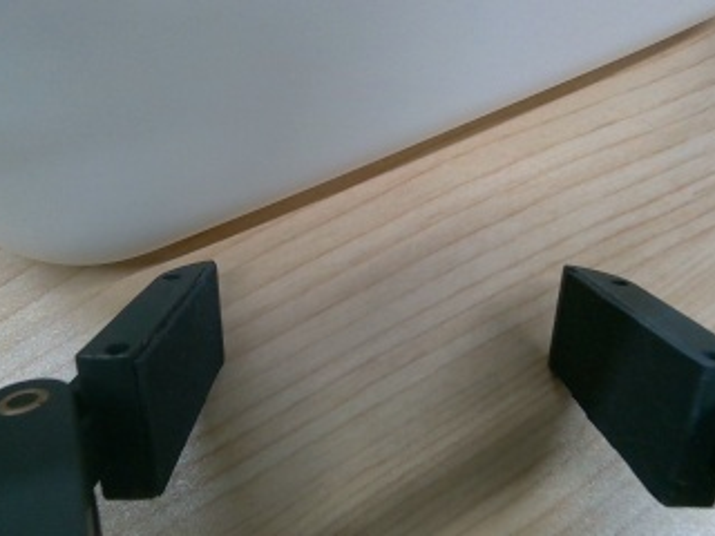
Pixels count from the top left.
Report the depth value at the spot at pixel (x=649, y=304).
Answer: approx. 0.074m
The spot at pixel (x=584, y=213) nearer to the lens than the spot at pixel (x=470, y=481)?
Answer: no
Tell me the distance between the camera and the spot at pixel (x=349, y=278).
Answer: approx. 0.116m
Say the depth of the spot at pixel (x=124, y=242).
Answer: approx. 0.099m
